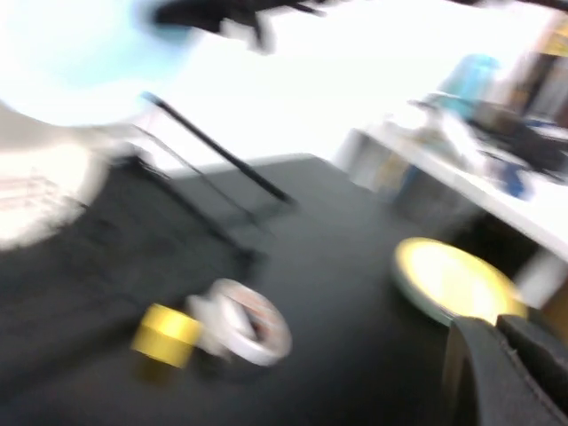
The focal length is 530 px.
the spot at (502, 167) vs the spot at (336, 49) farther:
The spot at (502, 167)
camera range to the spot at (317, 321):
70.9 cm
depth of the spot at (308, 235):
89.8 cm
